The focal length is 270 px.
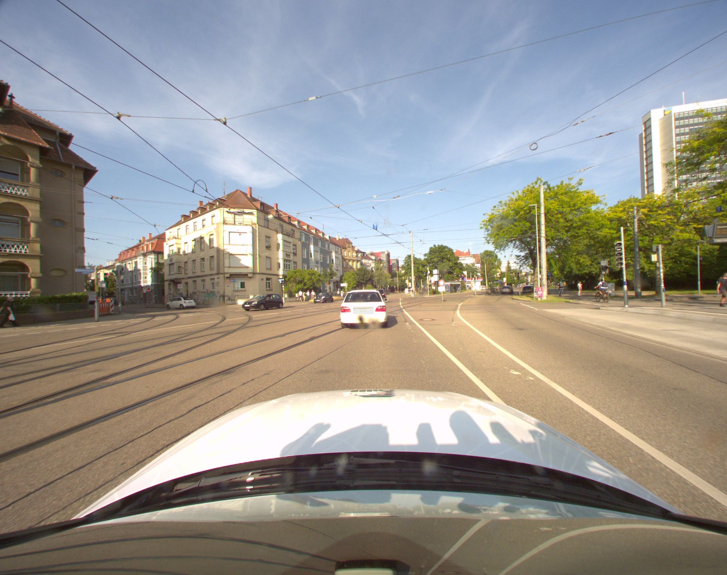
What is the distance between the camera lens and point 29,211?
20227mm

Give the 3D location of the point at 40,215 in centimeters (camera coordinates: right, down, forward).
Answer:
(-2377, -505, 1969)

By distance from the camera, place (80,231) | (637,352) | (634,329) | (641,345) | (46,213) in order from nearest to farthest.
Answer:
(637,352) < (641,345) < (634,329) < (46,213) < (80,231)

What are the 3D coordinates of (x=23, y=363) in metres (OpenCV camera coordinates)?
(-7.95, 1.77, 6.27)

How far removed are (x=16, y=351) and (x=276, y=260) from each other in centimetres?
3949

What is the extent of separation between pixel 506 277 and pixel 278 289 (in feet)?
214

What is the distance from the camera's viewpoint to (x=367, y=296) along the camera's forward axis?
9.48m

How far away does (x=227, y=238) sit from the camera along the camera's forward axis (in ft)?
130

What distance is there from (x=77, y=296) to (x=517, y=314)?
30006mm

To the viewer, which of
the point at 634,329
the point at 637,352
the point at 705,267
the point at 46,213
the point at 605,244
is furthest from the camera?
the point at 705,267

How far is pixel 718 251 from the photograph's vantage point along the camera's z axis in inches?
1402

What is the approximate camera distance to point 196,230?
148ft

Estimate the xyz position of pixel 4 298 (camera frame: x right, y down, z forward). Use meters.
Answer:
(-21.81, 0.73, 16.28)

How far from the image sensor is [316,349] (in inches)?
273

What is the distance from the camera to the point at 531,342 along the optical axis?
23.4 feet

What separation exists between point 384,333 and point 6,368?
8.90m

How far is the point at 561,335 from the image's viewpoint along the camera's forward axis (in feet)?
26.3

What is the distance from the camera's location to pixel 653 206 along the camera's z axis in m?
25.0

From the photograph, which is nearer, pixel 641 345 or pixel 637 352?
pixel 637 352

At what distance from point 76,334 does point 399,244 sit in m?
19.4

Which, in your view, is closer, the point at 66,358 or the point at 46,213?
the point at 66,358

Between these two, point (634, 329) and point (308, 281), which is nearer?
point (634, 329)

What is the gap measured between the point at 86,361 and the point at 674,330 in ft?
51.3
